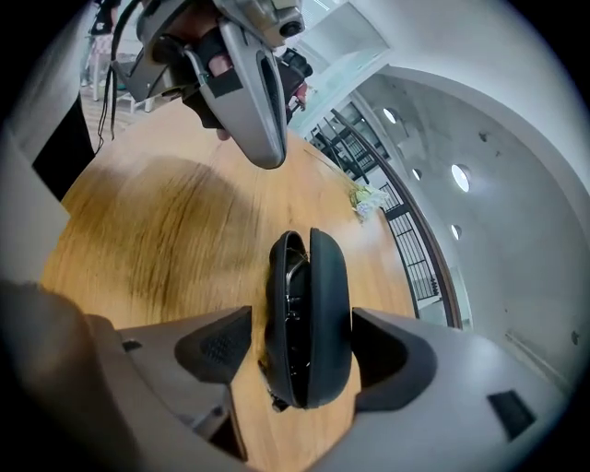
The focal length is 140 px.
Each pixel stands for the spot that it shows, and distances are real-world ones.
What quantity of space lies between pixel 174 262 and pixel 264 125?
0.414 ft

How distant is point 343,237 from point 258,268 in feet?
0.677

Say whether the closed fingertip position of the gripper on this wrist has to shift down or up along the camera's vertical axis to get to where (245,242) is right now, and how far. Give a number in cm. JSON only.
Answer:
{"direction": "up", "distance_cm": 5.0}

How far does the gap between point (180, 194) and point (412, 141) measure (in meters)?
5.567

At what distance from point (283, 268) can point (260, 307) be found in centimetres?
5.2

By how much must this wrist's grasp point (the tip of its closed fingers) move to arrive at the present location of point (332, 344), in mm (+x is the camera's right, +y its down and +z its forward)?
(32, 23, -21)

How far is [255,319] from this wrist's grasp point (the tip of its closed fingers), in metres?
0.043

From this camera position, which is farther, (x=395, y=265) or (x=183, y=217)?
(x=395, y=265)

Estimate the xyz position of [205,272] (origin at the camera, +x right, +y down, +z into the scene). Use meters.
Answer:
(-0.083, 0.029, 0.110)

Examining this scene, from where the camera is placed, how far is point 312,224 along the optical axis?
23.9 centimetres

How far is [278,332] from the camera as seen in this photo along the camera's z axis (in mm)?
93

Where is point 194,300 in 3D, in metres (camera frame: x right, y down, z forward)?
(-0.086, 0.051, 0.095)

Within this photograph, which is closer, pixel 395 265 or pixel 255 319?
pixel 255 319

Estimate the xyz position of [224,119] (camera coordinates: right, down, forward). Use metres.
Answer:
(-0.044, -0.074, 0.064)

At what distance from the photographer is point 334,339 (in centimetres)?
8.9

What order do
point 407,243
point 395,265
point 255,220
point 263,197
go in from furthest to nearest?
point 407,243 > point 395,265 > point 263,197 > point 255,220

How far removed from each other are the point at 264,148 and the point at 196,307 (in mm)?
136

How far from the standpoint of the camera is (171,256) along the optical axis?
0.095m

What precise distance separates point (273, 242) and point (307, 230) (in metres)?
0.072

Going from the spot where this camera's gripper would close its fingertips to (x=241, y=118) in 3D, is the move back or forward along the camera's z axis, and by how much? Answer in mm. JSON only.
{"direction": "back", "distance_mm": 42}

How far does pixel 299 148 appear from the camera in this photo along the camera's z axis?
353 millimetres

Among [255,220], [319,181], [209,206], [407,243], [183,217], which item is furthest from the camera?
[407,243]

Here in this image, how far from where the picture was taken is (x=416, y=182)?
4275 millimetres

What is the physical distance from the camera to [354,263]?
0.920 ft

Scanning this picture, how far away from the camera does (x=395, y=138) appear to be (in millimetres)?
3467

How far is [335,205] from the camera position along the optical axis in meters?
0.332
